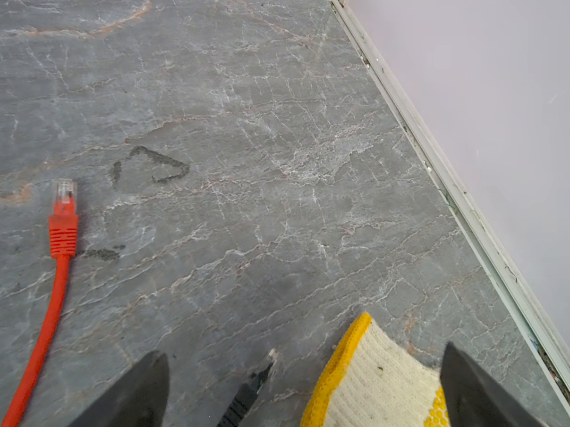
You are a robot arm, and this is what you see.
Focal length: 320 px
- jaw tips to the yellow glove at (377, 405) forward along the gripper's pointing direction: 42 mm
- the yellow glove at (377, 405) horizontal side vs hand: Right
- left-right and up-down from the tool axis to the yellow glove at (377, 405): Right by 41 mm, then down by 89 mm
